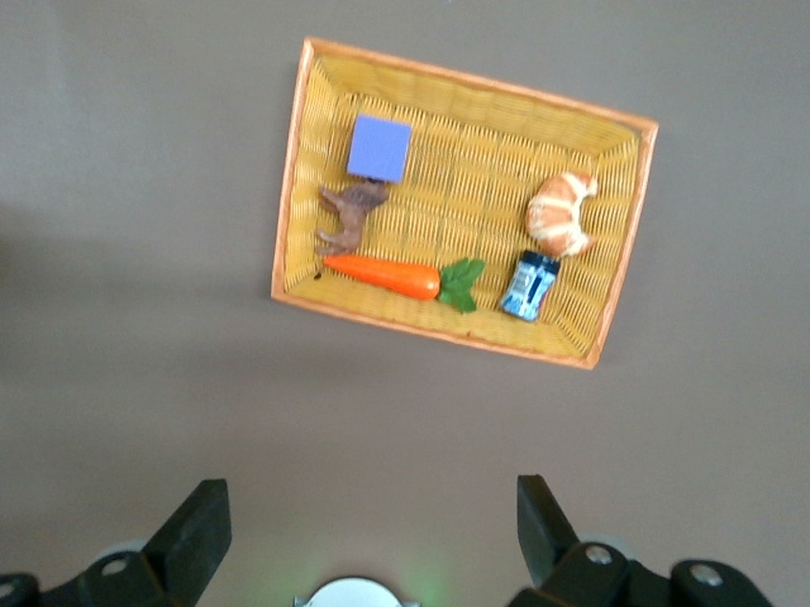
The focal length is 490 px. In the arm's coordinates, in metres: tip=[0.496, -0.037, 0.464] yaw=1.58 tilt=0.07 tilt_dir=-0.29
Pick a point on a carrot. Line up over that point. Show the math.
Carrot: pixel (418, 281)
Spot straight below the gripper: (402, 289)
Error right in the picture ≈ 0.018 m
Error up in the picture ≈ 0.010 m
Picture right, in the arm's axes = (cos(yaw), sin(yaw)) = (cos(1.58), sin(1.58)) = (-0.009, 1.000)
Picture up, in the arm's axes = (-sin(yaw), cos(yaw)) = (-1.000, -0.009)
Move = error right × picture right + error up × picture up = 0.018 × (-0.009, 1.000) + 0.010 × (-1.000, -0.009) = (-0.010, 0.018) m
New position = tip + move = (0.496, -0.037) + (-0.010, 0.018) = (0.486, -0.019) m
Distance to move = √((-0.010)² + 0.018²) = 0.021 m
Already lined up (within 0.02 m)? 0.021 ≥ 0.02, so no
